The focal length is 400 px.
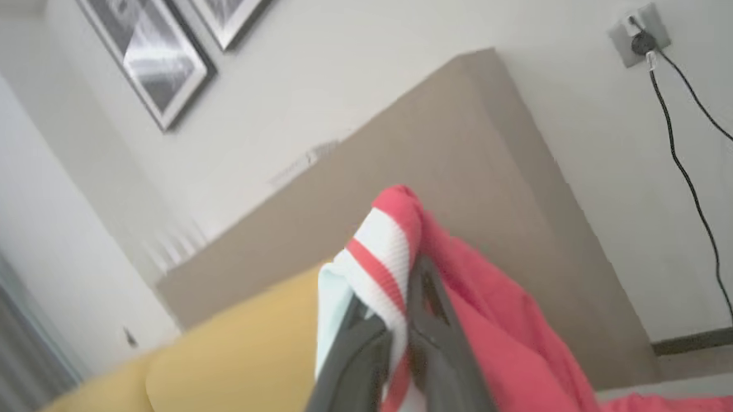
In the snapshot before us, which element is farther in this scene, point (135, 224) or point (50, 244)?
point (50, 244)

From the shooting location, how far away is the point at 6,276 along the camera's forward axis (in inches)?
107.70

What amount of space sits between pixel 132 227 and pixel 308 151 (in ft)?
2.962

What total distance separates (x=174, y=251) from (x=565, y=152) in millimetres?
1597

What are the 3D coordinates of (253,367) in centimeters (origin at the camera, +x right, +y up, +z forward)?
(-25.3, -36.0, 89.5)

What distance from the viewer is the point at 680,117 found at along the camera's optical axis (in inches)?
31.44

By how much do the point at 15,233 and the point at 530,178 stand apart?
2809 mm

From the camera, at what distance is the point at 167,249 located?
177.6 cm

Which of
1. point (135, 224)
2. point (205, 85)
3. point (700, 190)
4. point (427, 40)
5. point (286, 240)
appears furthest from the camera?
point (135, 224)

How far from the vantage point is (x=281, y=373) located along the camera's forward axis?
826 millimetres

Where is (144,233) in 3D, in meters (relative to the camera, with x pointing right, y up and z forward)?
(-0.932, -0.117, 1.755)

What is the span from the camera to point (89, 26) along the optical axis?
69.68 inches

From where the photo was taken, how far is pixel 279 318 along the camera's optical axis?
33.85 inches

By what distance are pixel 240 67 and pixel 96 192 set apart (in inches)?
33.44

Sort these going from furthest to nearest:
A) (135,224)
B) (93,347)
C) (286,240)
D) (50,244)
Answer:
(93,347)
(50,244)
(135,224)
(286,240)

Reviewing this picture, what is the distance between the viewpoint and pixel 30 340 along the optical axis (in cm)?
286.6

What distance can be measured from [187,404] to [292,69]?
105.0 cm

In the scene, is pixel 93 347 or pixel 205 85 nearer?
pixel 205 85

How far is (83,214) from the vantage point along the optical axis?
175.8 centimetres

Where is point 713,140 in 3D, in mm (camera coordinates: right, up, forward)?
(733, 141, 791)

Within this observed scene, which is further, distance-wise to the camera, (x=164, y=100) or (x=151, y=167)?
(x=151, y=167)

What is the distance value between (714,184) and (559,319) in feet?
1.513

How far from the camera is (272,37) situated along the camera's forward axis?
129.3 centimetres
